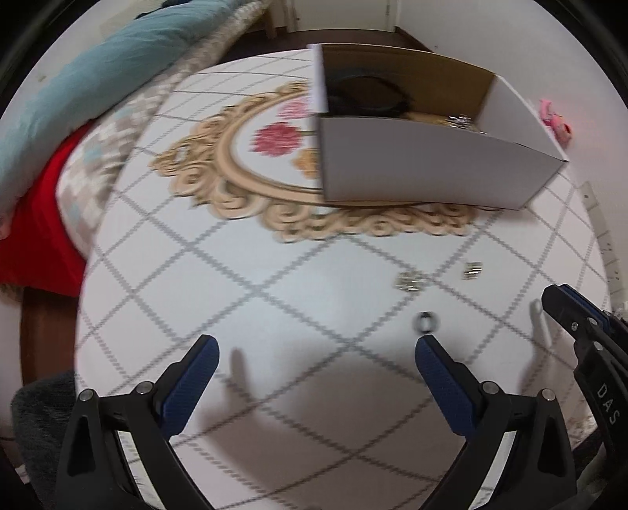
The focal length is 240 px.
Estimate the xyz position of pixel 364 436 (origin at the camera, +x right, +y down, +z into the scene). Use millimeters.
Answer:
(28, 97, 111)

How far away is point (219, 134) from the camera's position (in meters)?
0.196

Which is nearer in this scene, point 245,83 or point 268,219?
point 268,219

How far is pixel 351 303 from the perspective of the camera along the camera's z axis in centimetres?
13.8

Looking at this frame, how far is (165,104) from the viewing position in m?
0.240

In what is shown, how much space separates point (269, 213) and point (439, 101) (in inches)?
7.86

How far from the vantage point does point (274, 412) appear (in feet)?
0.391

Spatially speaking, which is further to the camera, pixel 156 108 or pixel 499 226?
pixel 156 108

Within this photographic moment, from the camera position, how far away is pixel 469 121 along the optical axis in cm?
18.4

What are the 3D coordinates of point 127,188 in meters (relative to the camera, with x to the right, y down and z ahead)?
(-0.198, -0.082, 0.186)

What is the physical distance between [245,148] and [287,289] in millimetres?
132

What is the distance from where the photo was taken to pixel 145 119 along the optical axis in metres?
0.255

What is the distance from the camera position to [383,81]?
0.472ft

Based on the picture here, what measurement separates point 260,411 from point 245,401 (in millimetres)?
11

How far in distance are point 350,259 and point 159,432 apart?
0.430 feet

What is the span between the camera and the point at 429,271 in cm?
14.1

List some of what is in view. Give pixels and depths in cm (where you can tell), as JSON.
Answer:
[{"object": "patterned tablecloth", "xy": [275, 275], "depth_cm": 14.6}, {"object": "white cardboard box", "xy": [432, 165], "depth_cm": 12.0}, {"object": "teal blanket", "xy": [90, 79]}, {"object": "dark ring", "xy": [425, 323]}]
